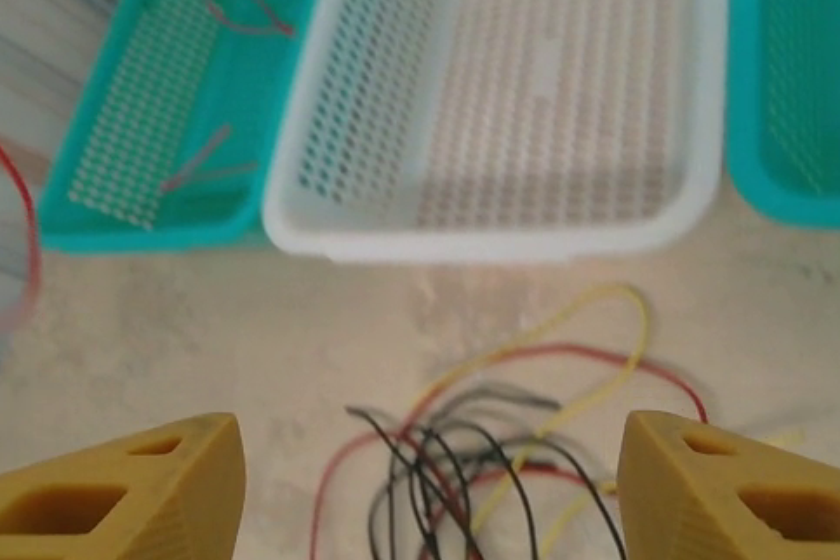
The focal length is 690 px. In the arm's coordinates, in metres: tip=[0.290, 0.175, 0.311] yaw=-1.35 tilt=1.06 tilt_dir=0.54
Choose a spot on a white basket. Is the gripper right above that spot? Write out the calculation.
White basket: at (510, 87)
Spot straight below the gripper: (748, 542)
Gap right in the image: about -0.097 m
Gap up in the image: about 0.293 m
Image right, in the arm's axes = (cos(yaw), sin(yaw)) = (cos(-1.35), sin(-1.35)) = (0.219, -0.976)
Image up, in the arm's axes = (-sin(yaw), cos(yaw)) = (0.976, 0.219)
Move = gap right * image right + gap up * image up = -0.097 * (0.219, -0.976) + 0.293 * (0.976, 0.219) = (0.265, 0.159) m
New position = tip + move = (0.290, 0.175) + (0.265, 0.159) = (0.555, 0.334) m
Distance to move = sqrt(0.265^2 + 0.159^2) = 0.309 m
Lined up (within 0.02 m)? 0.309 >= 0.02, so no
